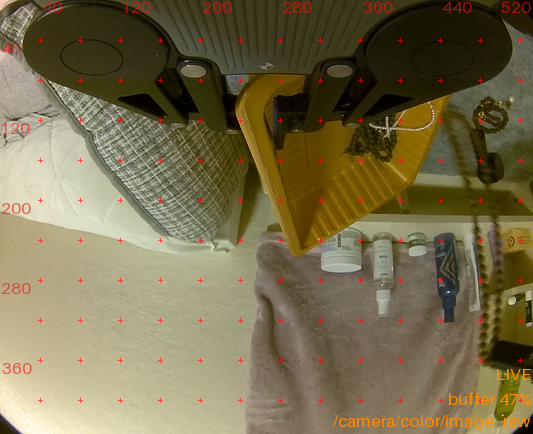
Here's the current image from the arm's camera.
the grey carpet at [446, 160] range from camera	317 millimetres
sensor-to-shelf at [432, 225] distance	323 millimetres
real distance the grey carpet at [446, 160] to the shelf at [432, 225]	108 millimetres
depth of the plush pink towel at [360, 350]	320 millimetres
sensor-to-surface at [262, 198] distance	521 millimetres
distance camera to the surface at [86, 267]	511 millimetres
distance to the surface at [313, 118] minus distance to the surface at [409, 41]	43 millimetres
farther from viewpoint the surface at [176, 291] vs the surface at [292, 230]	The surface at [176, 291]
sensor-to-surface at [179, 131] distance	232 millimetres
